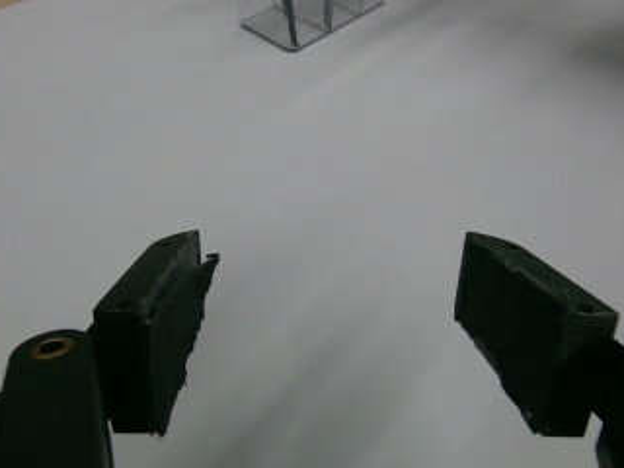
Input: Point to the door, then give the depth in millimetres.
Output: I can't see the door here.
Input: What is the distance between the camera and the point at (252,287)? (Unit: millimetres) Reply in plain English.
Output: The point at (252,287) is at a depth of 198 mm.
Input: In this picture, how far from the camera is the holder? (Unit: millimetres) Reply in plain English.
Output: The distance between the lens and the holder is 321 mm.
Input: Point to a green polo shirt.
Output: I'd need a view that shows the green polo shirt, and this one doesn't.
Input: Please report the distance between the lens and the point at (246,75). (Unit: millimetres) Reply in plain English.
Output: The point at (246,75) appears at a camera distance of 294 mm.
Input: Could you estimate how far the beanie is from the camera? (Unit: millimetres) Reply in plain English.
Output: I can't see the beanie here.
